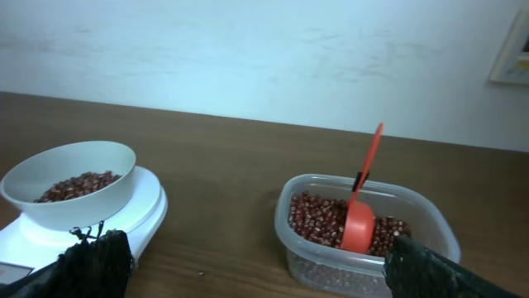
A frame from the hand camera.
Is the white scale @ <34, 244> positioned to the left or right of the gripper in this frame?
Left.
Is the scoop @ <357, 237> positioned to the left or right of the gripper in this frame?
Right.
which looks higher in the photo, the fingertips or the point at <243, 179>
The point at <243, 179>.
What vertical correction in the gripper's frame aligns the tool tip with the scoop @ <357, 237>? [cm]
Down by 11.3 cm.
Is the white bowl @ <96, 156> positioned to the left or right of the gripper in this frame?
Left.
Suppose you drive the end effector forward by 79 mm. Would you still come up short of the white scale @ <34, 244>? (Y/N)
Y.
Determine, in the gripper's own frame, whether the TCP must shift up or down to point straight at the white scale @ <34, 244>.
Down.
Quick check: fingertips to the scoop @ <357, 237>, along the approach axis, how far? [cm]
12.8 cm.
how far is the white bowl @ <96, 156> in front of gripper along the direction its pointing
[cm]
22.9 cm.
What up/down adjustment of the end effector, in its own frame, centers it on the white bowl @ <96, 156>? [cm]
Down by 7.9 cm.
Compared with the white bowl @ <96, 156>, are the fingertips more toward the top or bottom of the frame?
Bottom.
